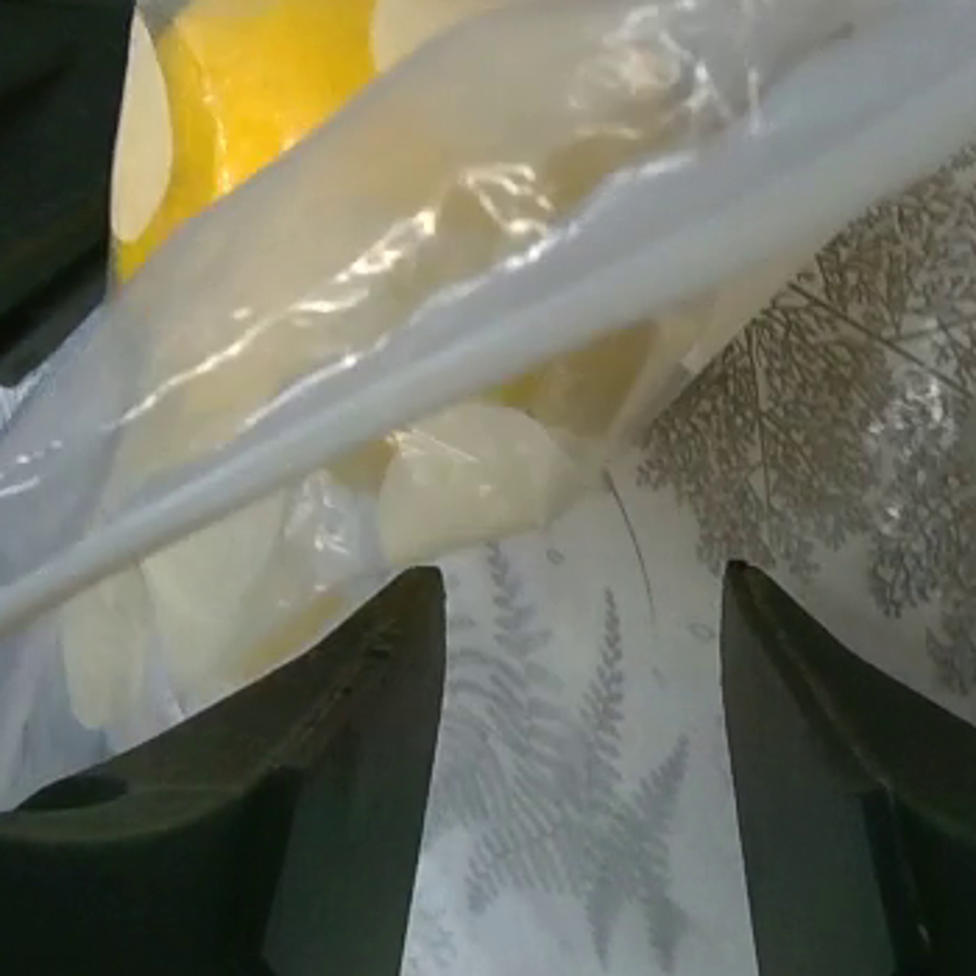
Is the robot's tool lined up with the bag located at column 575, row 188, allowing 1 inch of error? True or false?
false
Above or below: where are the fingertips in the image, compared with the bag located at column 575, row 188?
The fingertips appear below the bag located at column 575, row 188 in the image.
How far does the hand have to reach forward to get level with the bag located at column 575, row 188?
Looks like 1.1 inches.
